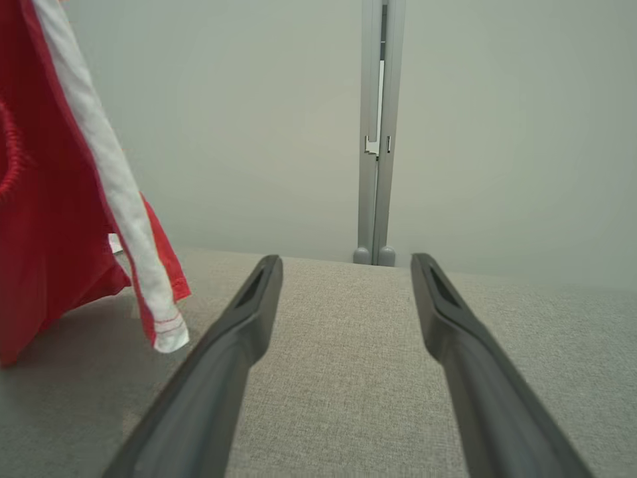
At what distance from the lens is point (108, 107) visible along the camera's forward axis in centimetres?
75.0

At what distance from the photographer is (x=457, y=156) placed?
648 millimetres

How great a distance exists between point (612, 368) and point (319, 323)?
26.0 cm

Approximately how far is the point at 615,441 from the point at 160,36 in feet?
2.89

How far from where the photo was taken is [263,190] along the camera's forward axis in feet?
2.47

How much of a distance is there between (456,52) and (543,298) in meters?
0.46

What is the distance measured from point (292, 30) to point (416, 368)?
2.057ft

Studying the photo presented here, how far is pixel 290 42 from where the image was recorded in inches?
25.05

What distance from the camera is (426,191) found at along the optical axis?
684 millimetres

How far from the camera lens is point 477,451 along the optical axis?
0.193 feet

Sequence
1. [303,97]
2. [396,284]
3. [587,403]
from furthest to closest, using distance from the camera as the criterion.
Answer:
[303,97]
[396,284]
[587,403]

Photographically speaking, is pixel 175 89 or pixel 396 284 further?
pixel 175 89

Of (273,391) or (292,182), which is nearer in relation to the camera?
(273,391)

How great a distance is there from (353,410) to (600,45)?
71.4cm

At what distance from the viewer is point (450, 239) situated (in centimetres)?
70.8

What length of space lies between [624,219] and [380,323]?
2.132 ft

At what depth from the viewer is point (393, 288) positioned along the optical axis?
38.3 cm

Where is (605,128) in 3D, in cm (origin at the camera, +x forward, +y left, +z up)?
(57.8, -53.1, 20.6)

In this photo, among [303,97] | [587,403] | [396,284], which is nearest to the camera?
[587,403]

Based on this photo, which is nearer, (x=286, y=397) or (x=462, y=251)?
(x=286, y=397)

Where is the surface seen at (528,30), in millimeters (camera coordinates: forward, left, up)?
(553, -359, 356)

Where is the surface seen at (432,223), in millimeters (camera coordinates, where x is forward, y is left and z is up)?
(705, -249, 35)

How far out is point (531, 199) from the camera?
0.65m
